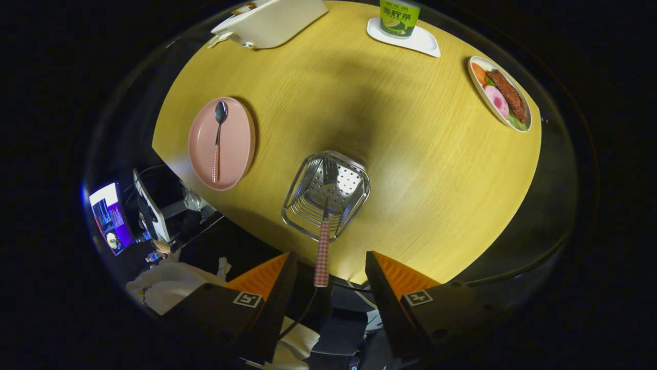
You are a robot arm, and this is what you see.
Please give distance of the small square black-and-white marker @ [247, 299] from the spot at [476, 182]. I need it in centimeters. Around 35.7 cm.
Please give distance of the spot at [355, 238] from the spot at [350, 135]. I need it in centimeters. Around 20.3 cm.
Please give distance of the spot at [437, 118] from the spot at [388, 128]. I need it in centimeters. Around 9.0 cm.
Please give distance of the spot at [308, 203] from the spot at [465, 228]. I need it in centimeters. Around 31.7 cm.
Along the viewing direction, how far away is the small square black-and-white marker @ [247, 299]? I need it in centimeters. Around 5.8 cm.
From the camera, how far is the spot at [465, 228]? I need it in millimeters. Around 256 mm.
